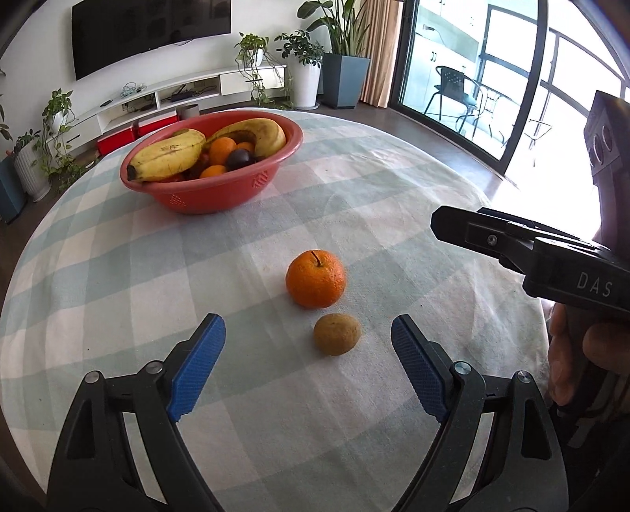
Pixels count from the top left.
Question: Need depth of the red bowl at pixel (221, 189) from the camera.
Answer: roughly 0.179 m

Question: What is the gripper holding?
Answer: The gripper is open and isn't holding anything.

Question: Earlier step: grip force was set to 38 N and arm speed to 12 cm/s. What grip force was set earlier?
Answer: The grip force was set to 38 N.

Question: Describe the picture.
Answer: An open gripper with blue pads faces an orange and a small brown fruit on a checked tablecloth, with a red bowl of fruit behind them and a TV, plants and a glass door in the background.

Question: Does the small brown fruit at pixel (337, 334) lie beyond 0.097 m of the camera?
Answer: yes

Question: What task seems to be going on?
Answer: The gripper seems to be about to pick up fruit from the table, perhaps to put it in the red bowl.

